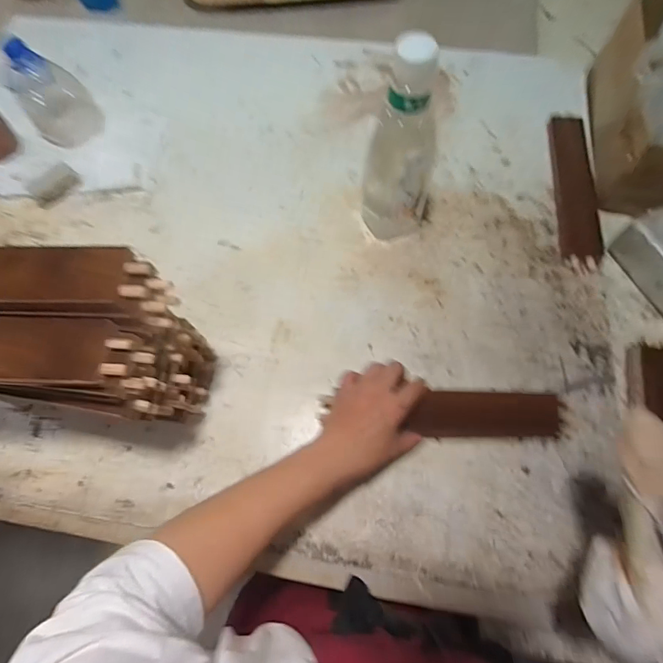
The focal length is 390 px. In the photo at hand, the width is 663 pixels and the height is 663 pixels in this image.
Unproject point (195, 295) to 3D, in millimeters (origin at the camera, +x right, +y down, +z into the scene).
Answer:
(-184, -49, 531)

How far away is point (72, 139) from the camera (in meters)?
0.62

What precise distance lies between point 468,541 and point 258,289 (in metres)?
0.39

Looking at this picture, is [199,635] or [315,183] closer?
[199,635]

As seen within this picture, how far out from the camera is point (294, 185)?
0.61 metres

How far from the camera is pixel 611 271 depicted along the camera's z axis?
550 millimetres

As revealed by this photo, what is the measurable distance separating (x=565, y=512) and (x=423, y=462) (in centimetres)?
15.8

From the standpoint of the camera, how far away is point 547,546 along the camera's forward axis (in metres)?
0.41

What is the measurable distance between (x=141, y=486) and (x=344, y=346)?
28.6 centimetres

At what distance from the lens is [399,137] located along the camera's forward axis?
1.398ft

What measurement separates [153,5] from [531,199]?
81.5 cm

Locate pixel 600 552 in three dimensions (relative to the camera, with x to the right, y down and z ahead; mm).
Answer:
(217, 178, 316)

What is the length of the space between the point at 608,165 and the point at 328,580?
2.114 feet

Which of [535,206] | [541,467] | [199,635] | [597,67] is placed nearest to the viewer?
[199,635]

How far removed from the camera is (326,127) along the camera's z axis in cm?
64.7

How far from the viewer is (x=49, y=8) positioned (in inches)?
30.47

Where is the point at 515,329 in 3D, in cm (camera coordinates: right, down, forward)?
(23.7, -0.3, 50.6)

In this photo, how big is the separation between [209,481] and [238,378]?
122 mm

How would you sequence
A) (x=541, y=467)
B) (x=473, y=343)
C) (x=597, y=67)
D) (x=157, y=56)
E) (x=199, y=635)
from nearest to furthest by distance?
(x=199, y=635) < (x=541, y=467) < (x=473, y=343) < (x=597, y=67) < (x=157, y=56)

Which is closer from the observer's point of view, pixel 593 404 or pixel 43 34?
pixel 593 404

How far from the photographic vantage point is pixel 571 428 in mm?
455

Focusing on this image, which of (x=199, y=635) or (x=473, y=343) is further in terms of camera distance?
(x=473, y=343)

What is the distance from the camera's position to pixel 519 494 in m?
0.43
